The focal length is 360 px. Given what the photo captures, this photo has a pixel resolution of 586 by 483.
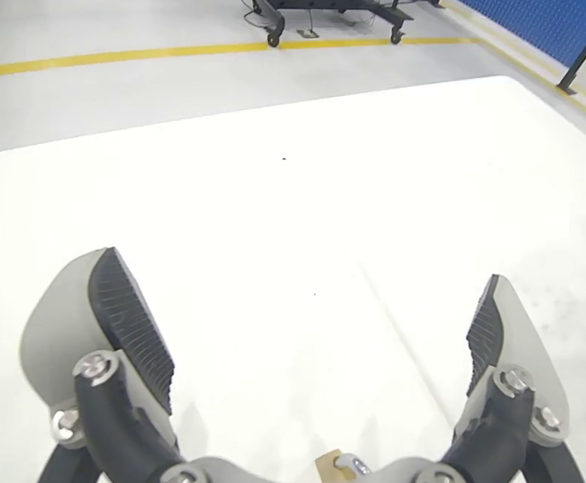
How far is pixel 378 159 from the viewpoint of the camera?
41.9cm

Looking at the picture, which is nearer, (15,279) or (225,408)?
(225,408)

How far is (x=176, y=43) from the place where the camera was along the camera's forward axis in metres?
1.977

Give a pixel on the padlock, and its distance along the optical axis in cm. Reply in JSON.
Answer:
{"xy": [337, 464], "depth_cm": 18.5}

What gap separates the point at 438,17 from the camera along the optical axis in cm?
292.7

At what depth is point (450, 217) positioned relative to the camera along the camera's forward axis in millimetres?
382

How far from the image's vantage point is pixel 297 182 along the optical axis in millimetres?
371

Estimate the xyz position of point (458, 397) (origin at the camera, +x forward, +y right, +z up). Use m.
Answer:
(0.259, 0.130, -0.123)

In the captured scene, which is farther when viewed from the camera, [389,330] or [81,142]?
[81,142]

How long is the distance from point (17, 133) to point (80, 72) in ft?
1.532

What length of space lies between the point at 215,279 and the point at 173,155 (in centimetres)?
14.9

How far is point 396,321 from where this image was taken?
29.2 centimetres

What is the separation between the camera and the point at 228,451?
21.5 cm

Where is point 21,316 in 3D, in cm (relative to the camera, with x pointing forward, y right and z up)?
(24.2, -18.4, -5.1)

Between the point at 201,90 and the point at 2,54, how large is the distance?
0.917 meters

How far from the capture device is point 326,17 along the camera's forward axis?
8.204 feet

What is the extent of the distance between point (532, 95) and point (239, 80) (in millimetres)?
1500

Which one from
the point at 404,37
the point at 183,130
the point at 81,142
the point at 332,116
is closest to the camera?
the point at 81,142
